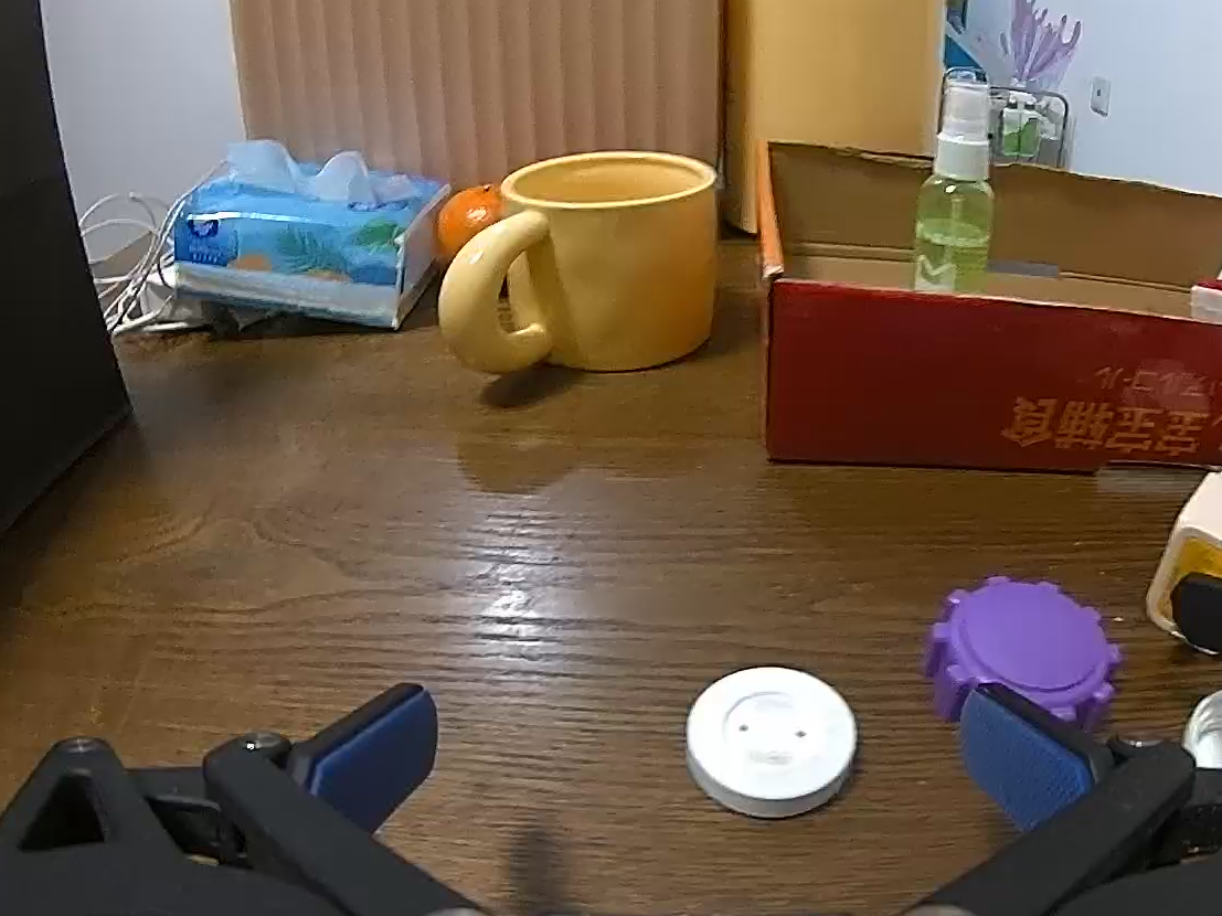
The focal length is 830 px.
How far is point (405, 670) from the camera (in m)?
0.215
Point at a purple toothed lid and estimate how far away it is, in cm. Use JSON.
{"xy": [1023, 645], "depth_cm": 20.0}
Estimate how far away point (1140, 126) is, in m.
1.456
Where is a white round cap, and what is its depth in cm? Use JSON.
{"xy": [771, 755], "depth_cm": 18.4}
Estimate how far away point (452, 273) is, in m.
0.297
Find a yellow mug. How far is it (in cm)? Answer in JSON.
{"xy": [594, 276], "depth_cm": 32.6}
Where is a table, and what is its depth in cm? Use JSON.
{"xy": [373, 546], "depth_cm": 25.8}
